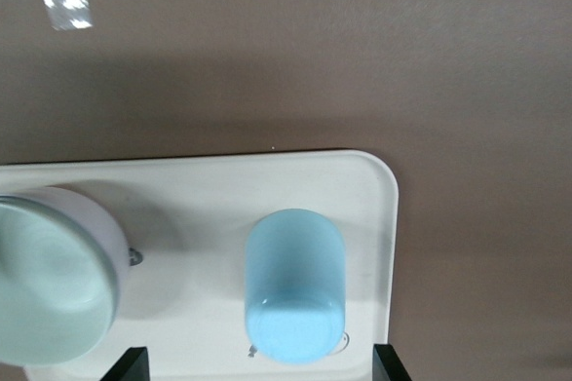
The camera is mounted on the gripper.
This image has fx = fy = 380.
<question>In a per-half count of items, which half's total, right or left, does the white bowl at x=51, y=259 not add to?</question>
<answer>right</answer>
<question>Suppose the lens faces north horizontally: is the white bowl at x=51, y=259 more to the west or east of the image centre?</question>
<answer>west</answer>
